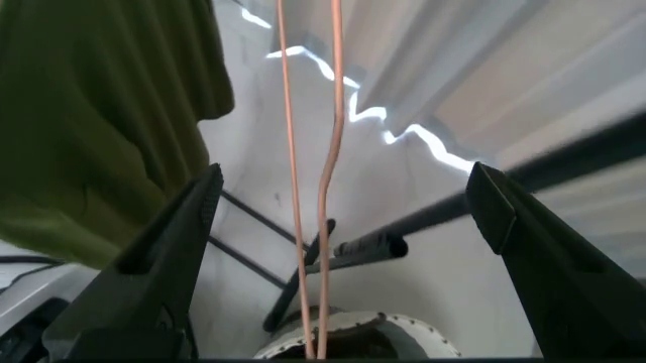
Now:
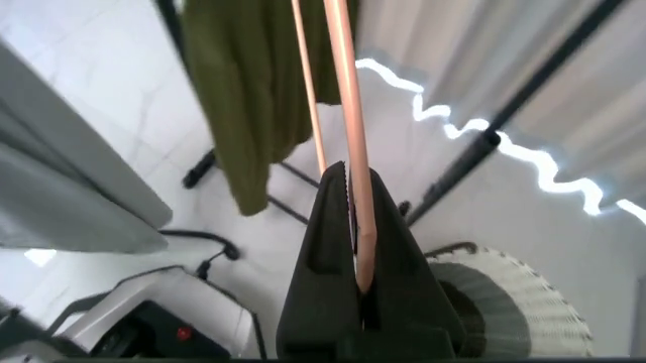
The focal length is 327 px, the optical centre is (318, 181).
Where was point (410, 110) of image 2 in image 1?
[345, 110]
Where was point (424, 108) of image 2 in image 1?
[359, 110]
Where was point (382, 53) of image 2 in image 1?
[317, 42]
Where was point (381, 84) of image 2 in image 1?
[315, 77]
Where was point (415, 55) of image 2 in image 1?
[352, 50]
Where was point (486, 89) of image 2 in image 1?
[424, 98]
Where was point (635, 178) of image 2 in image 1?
[557, 195]
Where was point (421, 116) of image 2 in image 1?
[356, 117]
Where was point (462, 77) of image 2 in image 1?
[401, 81]
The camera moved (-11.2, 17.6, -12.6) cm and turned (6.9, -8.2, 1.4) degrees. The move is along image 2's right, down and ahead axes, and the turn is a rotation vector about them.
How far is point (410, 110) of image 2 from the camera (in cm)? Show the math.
In image 1: (345, 110)
Lens distortion: small
Corrected for the turn = (345, 110) rotated by (-6.9, 8.2, -1.4) degrees = (391, 148)
Shift in y = 148 - 110 = 38 px
Pixels from centre = 148 - 181 = -33 px
Depth = (focal length * move down - pixels from centre * move ahead) / shift = (327 * 17.6 - (-33) * (-12.6)) / 38 = (5755.2 - 415.8) / 38 = 5339.4 / 38 = 140.5 cm
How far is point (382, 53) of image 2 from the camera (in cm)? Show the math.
In image 1: (317, 42)
Lens distortion: small
Corrected for the turn = (317, 42) rotated by (-6.9, 8.2, -1.4) degrees = (360, 85)
Shift in y = 85 - 53 = 32 px
Pixels from centre = 85 - 181 = -96 px
Depth = (focal length * move down - pixels from centre * move ahead) / shift = (327 * 17.6 - (-96) * (-12.6)) / 32 = (5755.2 - 1209.6) / 32 = 4545.6 / 32 = 142.1 cm
